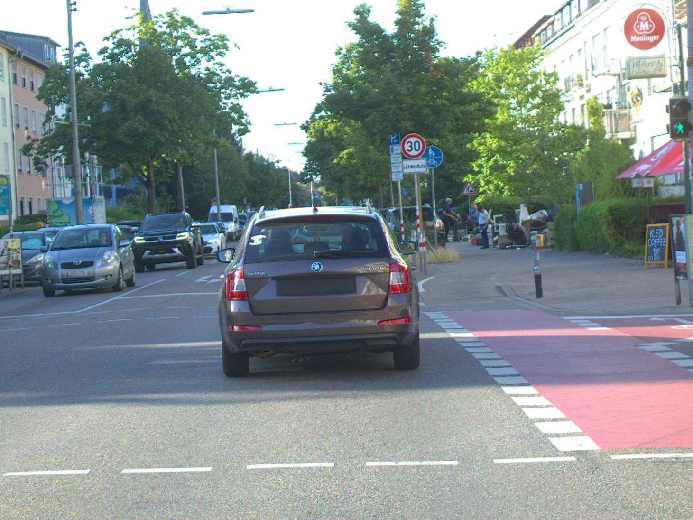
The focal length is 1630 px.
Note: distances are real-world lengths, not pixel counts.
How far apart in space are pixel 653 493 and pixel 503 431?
7.61 feet

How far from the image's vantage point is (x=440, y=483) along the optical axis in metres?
8.71

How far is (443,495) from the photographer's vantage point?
8.34m

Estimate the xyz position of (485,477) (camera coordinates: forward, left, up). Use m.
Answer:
(8.84, -0.76, -1.17)

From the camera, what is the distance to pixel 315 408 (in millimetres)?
11960

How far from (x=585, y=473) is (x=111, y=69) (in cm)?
6220

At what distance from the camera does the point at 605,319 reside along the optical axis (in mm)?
20118

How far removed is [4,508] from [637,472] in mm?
3378

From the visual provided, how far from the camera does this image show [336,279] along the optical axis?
12.9 metres

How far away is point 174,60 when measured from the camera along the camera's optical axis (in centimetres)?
6831

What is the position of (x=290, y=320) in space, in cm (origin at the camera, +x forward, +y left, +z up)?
(1280, 44, -48)

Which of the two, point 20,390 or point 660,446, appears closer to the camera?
point 660,446

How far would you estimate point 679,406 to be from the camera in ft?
37.5

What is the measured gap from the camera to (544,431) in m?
10.5

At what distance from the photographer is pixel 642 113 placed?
237ft

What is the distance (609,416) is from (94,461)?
11.7ft

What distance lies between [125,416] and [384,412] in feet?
6.17

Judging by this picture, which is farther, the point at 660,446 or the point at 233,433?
the point at 233,433

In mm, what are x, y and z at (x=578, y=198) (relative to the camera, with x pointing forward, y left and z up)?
(45553, -6521, 1715)

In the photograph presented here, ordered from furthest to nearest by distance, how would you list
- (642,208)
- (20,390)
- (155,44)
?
(155,44)
(642,208)
(20,390)

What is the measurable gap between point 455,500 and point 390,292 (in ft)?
16.0

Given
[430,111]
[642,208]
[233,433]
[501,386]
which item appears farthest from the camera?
[430,111]

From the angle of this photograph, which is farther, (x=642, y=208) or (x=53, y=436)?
(x=642, y=208)
